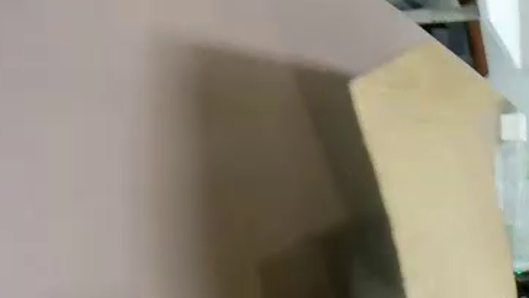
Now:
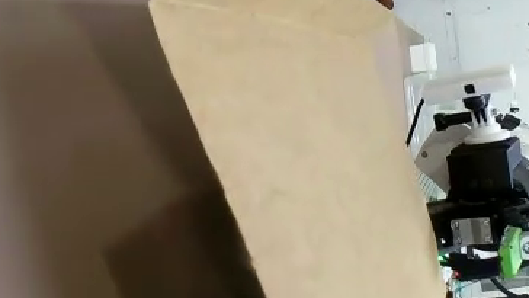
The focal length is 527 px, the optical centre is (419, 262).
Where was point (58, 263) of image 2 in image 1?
[224, 267]
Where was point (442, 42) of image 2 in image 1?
out of view
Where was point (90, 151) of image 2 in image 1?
[256, 183]
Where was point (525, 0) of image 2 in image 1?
out of view
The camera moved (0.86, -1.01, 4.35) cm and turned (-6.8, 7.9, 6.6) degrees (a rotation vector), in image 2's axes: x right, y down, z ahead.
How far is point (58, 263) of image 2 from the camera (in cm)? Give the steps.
In image 1: (224, 267)
Lens distortion: too large to triangulate
Depth by eye ≈ 12.9 cm
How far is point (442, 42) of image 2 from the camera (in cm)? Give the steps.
In image 1: out of view, so can't triangulate
Depth by eye ≈ 294.9 cm
